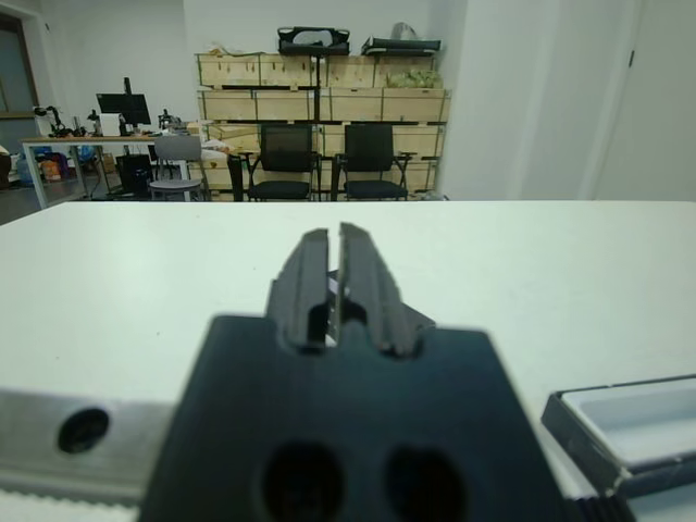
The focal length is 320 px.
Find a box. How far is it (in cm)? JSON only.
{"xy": [626, 434], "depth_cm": 18.3}
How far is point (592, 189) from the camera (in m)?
1.994
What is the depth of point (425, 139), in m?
3.210
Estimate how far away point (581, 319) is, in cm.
30.3
